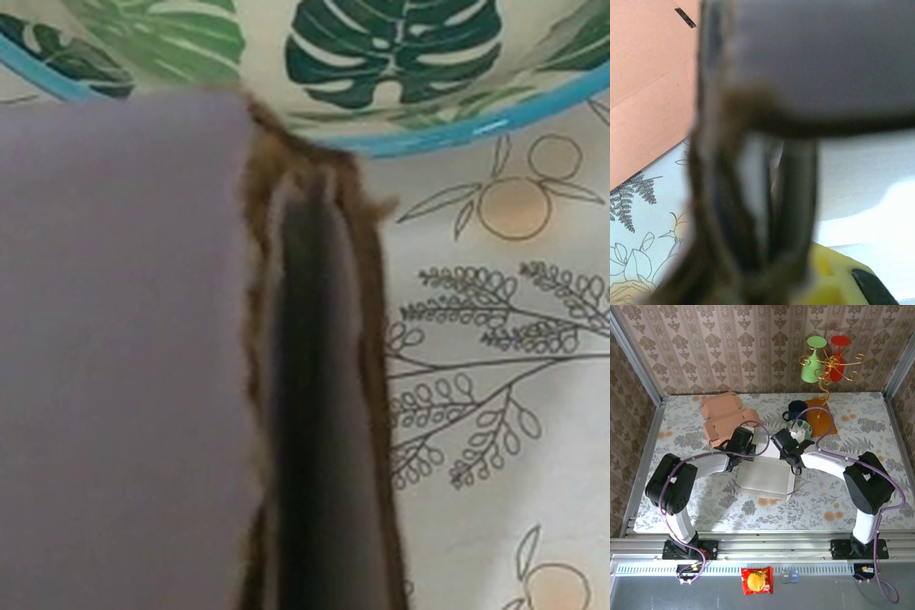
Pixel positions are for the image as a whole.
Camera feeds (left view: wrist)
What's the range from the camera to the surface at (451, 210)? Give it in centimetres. 17.2 centimetres
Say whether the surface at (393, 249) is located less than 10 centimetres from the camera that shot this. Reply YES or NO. NO
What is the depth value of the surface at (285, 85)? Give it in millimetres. 164 millimetres
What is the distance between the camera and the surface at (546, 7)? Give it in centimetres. 16.0 centimetres
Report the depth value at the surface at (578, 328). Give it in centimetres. 16.8 centimetres
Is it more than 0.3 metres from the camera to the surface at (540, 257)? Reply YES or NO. NO
